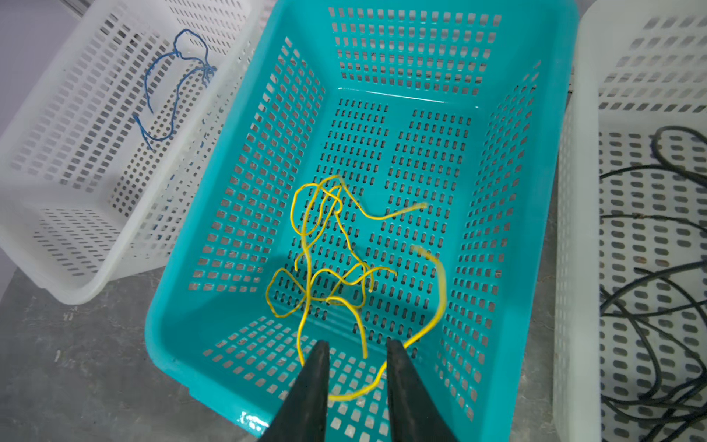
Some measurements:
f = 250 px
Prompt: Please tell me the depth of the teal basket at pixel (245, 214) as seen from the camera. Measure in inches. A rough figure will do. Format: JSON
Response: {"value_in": 10}

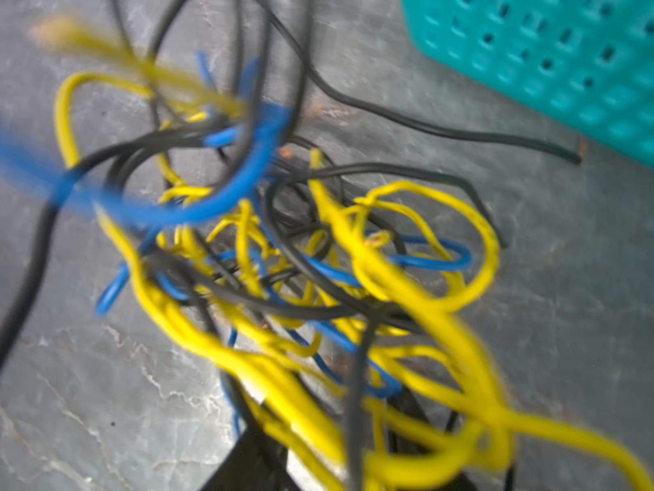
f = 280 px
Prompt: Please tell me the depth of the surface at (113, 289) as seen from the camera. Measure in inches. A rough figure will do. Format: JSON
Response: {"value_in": 6}

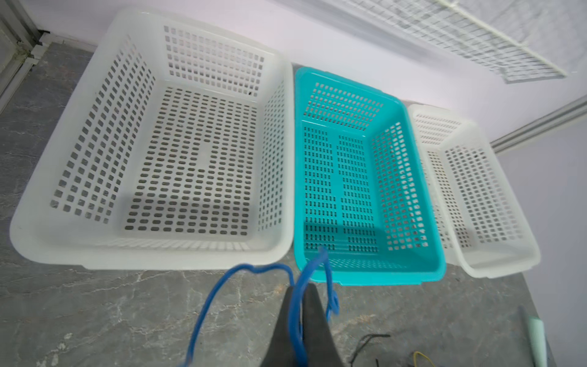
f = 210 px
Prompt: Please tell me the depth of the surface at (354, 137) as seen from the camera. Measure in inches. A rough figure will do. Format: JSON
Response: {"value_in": 20}

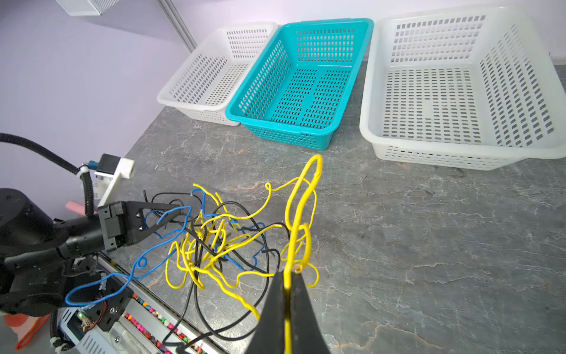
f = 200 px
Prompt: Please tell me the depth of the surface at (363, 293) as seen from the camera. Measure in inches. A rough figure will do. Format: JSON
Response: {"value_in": 12}

